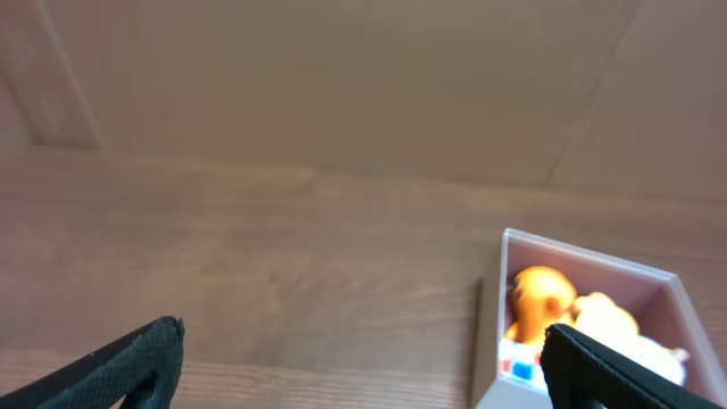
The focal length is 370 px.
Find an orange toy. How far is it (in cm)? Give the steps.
Pixel: (543, 291)
Endpoints: (512, 302), (568, 312)
Apparent size = sqrt((568 - 512)**2 + (312 - 302)**2) = 57 px
True size ~ 6.1 cm
Depth = focal length * true size / apparent size = 370 * 6.1 / 57 = 39.6 cm
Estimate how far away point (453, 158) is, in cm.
65.8
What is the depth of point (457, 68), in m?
0.55
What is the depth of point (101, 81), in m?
0.57
